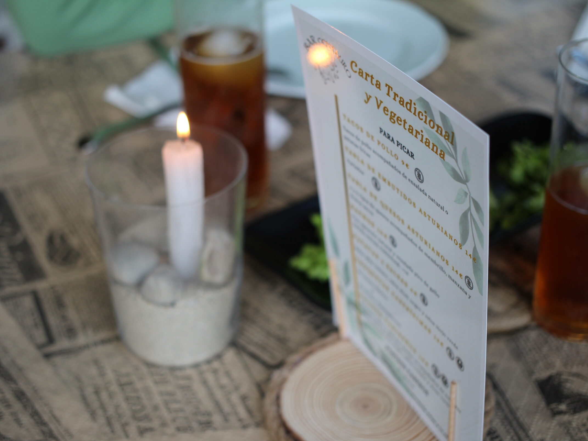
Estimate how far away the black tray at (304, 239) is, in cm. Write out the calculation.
Edges: (248, 251), (551, 122)
True span: about 35.8 cm
Span in pixels = sqrt((551 - 248)^2 + (251 - 122)^2) = 329 px
Focal length: about 610 px
Distance = focal length * true span / span in pixels = 610 * 35.8 / 329 = 66.4 cm
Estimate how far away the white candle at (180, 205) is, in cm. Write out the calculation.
Edges: (180, 112), (191, 277)
True span: about 12.7 cm
Span in pixels = sqrt((191 - 180)^2 + (277 - 112)^2) = 165 px
Distance = focal length * true span / span in pixels = 610 * 12.7 / 165 = 47.0 cm
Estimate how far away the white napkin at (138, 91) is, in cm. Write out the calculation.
Edges: (111, 104), (175, 70)
True span: about 10.6 cm
Span in pixels = sqrt((175 - 111)^2 + (104 - 70)^2) = 72 px
Distance = focal length * true span / span in pixels = 610 * 10.6 / 72 = 89.8 cm
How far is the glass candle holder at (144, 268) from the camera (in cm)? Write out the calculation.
Edges: (167, 128), (167, 365)
True span: about 19.7 cm
Span in pixels = 365 - 128 = 237 px
Distance = focal length * true span / span in pixels = 610 * 19.7 / 237 = 50.7 cm
